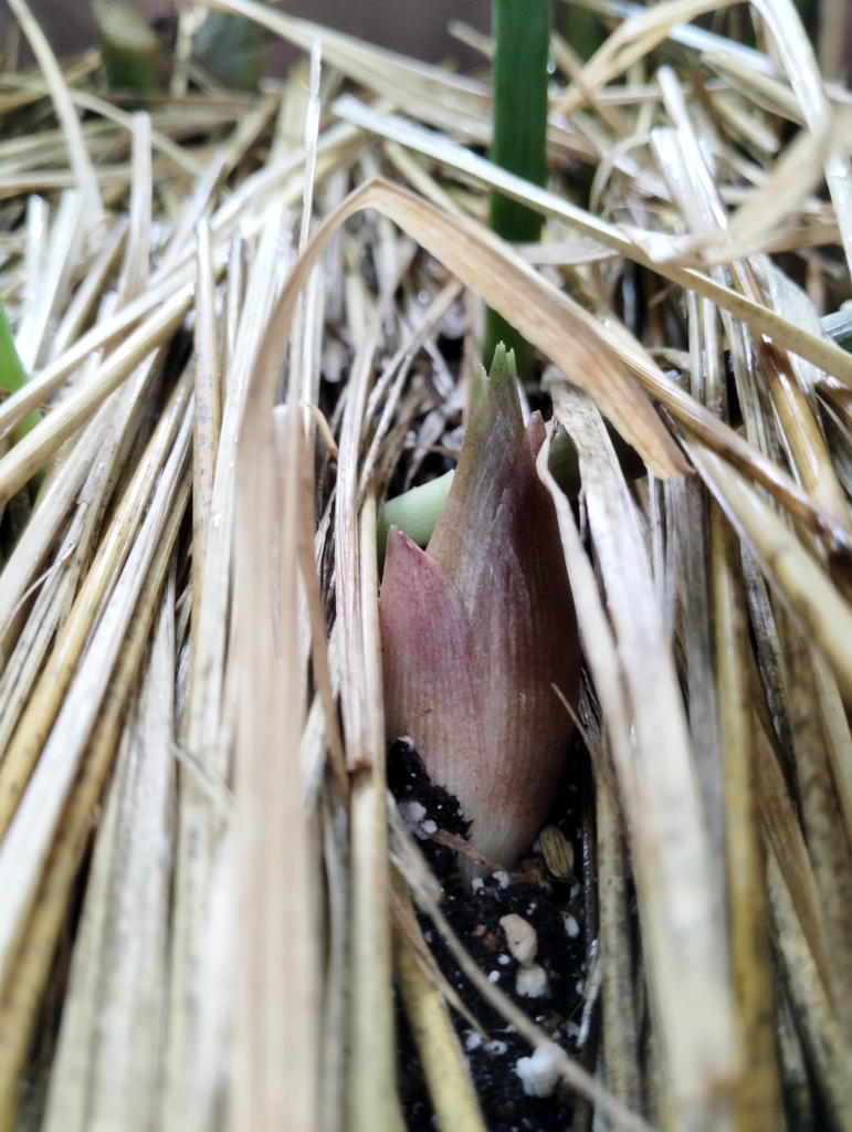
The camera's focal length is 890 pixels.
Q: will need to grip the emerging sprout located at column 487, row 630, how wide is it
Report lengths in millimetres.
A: Just about 21mm.
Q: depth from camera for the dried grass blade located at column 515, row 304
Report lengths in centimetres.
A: Roughly 8.7cm from the viewpoint.
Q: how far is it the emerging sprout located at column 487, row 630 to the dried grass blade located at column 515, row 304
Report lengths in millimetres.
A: The distance is about 34mm.
